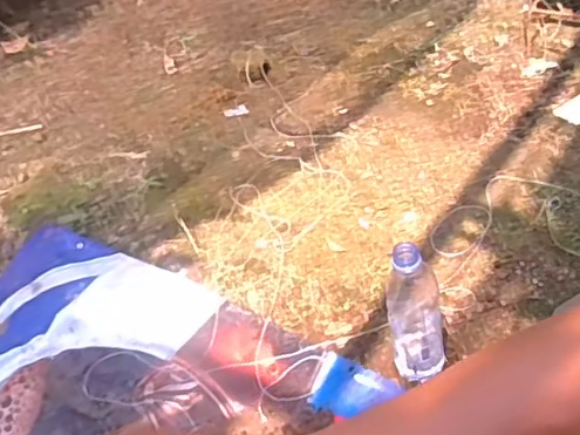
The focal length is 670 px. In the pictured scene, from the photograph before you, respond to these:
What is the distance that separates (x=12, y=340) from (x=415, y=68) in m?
0.997

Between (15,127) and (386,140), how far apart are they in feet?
3.076

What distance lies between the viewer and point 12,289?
118.9cm

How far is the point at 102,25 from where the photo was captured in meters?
2.253

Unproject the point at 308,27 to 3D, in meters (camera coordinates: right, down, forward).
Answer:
(0.055, -0.519, 1.841)

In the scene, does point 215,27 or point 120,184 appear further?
point 215,27

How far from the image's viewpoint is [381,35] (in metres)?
1.717

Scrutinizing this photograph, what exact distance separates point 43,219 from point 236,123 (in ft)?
1.345

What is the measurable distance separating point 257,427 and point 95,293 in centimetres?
37.5

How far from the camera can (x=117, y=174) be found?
1369 millimetres

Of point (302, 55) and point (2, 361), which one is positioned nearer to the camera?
point (2, 361)

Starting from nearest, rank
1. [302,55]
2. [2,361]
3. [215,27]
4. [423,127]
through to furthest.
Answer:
1. [2,361]
2. [423,127]
3. [302,55]
4. [215,27]

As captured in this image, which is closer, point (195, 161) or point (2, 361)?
point (2, 361)

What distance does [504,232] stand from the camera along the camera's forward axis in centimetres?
105.0

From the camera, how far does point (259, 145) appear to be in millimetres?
1356

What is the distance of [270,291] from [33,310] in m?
0.381

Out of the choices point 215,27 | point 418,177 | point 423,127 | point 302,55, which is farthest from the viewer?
point 215,27

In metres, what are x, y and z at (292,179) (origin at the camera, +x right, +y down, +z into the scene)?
(0.008, -0.069, 1.244)

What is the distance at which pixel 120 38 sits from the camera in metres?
2.111

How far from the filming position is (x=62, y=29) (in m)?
2.250

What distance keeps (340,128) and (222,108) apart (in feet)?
0.931

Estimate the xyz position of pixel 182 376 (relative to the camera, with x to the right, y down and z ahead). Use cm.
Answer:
(-14.1, 21.6, 94.7)

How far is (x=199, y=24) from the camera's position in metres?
2.094
